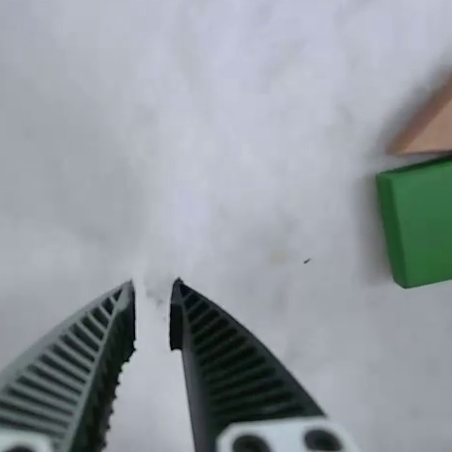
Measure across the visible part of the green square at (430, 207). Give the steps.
Actual span ≈ 3.4 cm
Edge pixels: (423, 163), (442, 280)
Apparent span = √((442 − 423)² + (280 − 163)²) = 119 px
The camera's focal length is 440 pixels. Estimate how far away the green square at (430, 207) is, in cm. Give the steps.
Depth = focal length × actual span ÷ apparent span = 440 × 3.4 ÷ 119 = 12.6 cm
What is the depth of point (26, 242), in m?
0.141
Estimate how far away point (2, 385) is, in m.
0.086
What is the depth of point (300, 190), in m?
0.131
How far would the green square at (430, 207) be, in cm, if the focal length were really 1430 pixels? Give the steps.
Depth = focal length × actual span ÷ apparent span = 1430 × 3.4 ÷ 119 = 40.9 cm
